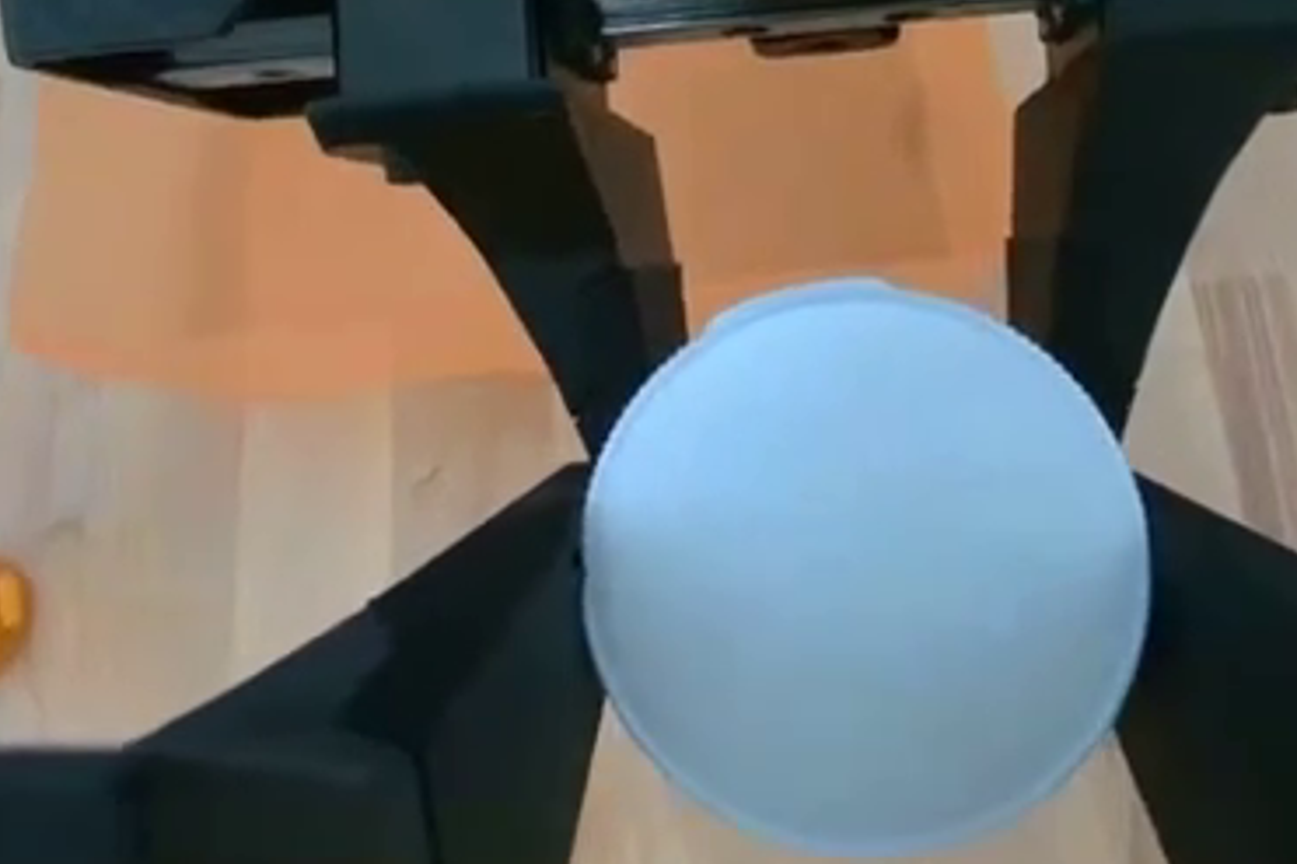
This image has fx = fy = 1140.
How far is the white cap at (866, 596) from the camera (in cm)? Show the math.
Physical size ≈ 4.4 cm
Edges: (866, 281), (866, 855)
Size in pixels = 855 - 281 = 574 px
Distance from the camera = focal length · physical size / size in pixels = 1140 · 4.4 / 574 = 8.7 cm
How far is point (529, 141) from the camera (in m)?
0.121
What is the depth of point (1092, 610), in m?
0.087
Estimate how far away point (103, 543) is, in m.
0.328
